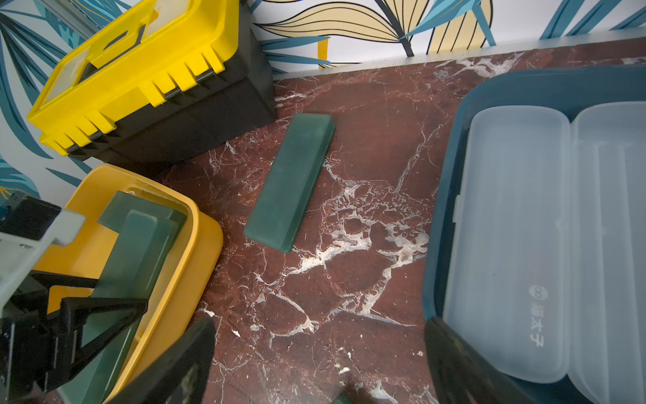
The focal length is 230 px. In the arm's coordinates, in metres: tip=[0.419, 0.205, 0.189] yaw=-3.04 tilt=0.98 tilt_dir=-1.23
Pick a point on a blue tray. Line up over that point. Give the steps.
Blue tray: at (568, 90)
Spot straight below the gripper: (372, 327)
Error right in the picture: about 0.199 m
Error up in the picture: about 0.174 m
Picture right, in the arm's axes = (cos(yaw), sin(yaw)) = (cos(-3.04), sin(-3.04)) = (-0.995, -0.101)
Picture up, in the arm's axes = (-sin(yaw), cos(yaw)) = (0.101, -0.995)
Move = error right * picture right + error up * picture up = 0.199 * (-0.995, -0.101) + 0.174 * (0.101, -0.995) = (-0.180, -0.193) m
New position = tip + move = (0.419, 0.205) + (-0.180, -0.193) = (0.239, 0.012) m
Distance to move = sqrt((-0.180)^2 + (-0.193)^2) = 0.264 m
Lined up already (within 0.02 m)? 0.264 >= 0.02, so no
